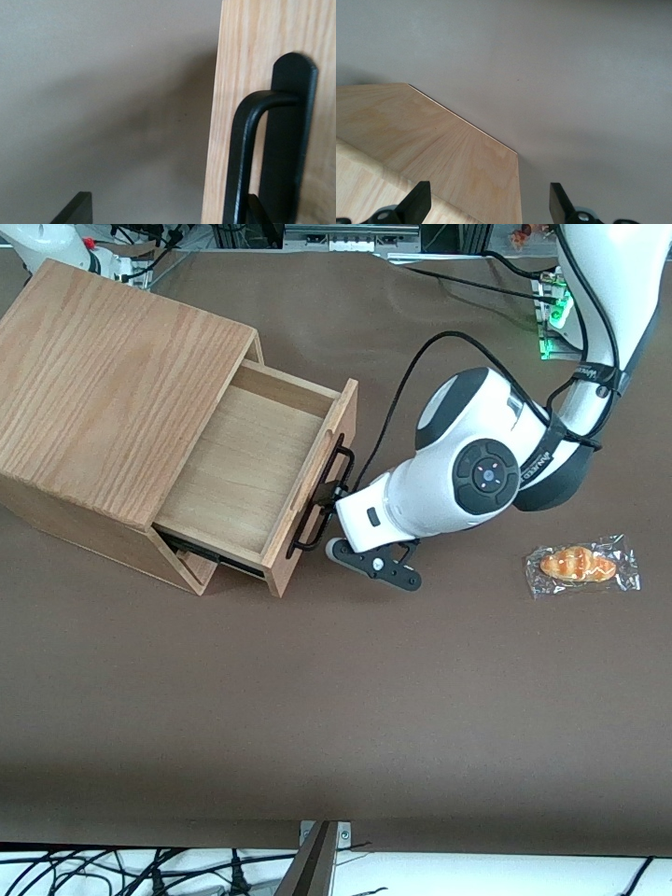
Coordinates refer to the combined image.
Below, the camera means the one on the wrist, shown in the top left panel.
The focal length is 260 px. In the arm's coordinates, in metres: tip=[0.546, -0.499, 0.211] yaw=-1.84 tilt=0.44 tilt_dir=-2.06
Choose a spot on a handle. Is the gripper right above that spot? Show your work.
Handle: at (238, 164)
Where the gripper would land: (110, 106)
Gap right in the image ≈ 0.027 m
Gap up in the image ≈ 0.027 m (measured in the arm's xy plane; from this camera angle, the point appears below the landing spot)
Image right, in the arm's axes = (cos(yaw), sin(yaw)) = (cos(-1.84), sin(-1.84)) = (-0.266, -0.964)
Image up, in the arm's axes = (-sin(yaw), cos(yaw)) = (0.964, -0.266)
Move = gap right × image right + gap up × image up = 0.027 × (-0.266, -0.964) + 0.027 × (0.964, -0.266) = (0.019, -0.033) m
Target = tip + move = (0.546, -0.499) + (0.019, -0.033) = (0.565, -0.532) m
Distance to move = √(0.019² + (-0.033)²) = 0.038 m
Lined up (within 0.02 m)? 0.038 ≥ 0.02, so no
